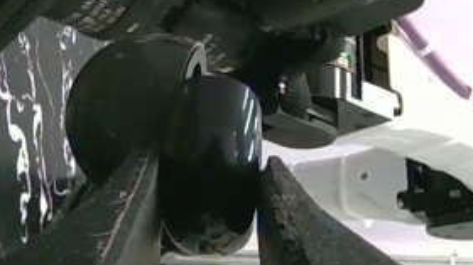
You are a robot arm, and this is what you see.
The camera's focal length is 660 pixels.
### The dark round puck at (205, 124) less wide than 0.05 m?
Yes.

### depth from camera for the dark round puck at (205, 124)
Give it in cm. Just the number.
12.9

